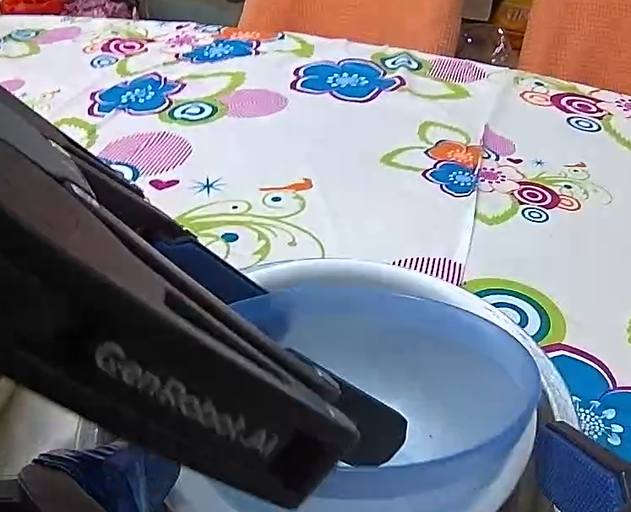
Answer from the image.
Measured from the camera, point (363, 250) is 0.31 m away.
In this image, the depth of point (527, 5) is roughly 1.16 m.
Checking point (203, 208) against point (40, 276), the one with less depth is point (40, 276).
